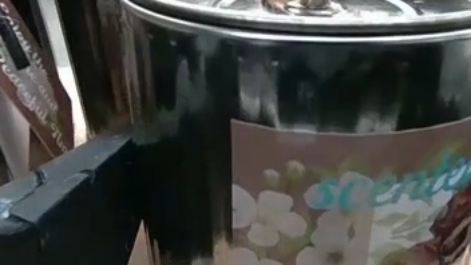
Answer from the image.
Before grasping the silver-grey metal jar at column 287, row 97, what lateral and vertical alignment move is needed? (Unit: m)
left: 0.007 m / up: 0.031 m
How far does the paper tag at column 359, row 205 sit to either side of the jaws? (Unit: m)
right: 0.004 m
